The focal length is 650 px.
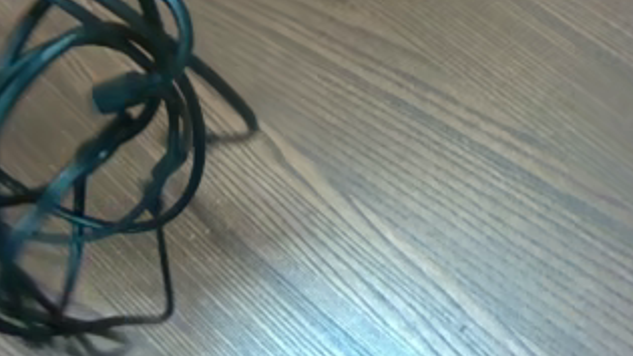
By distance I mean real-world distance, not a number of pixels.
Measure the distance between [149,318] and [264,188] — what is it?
11.7 cm

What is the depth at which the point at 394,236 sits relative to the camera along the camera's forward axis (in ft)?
1.470

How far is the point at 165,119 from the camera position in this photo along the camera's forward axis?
47.7 centimetres

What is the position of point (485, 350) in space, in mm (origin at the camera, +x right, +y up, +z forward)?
(109, -112, 423)

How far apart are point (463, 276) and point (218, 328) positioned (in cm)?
16.7

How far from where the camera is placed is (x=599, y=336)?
0.425 meters

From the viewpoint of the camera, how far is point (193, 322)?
16.98 inches

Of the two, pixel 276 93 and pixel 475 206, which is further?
pixel 276 93

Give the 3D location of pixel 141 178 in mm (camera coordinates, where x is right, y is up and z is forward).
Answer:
(-124, 0, 464)

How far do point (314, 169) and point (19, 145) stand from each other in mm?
217

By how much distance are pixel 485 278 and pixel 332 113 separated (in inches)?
6.22

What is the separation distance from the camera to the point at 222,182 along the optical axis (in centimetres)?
46.2

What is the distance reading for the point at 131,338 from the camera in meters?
0.428

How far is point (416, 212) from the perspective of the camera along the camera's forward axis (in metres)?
0.454

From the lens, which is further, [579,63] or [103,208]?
[579,63]

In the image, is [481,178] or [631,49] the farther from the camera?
[631,49]

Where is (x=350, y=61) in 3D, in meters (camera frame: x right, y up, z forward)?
(0.026, 0.088, 0.492)

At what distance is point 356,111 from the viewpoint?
0.478m

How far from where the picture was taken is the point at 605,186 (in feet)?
1.503

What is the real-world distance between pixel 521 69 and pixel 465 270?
161mm

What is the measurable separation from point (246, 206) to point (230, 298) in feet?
0.212
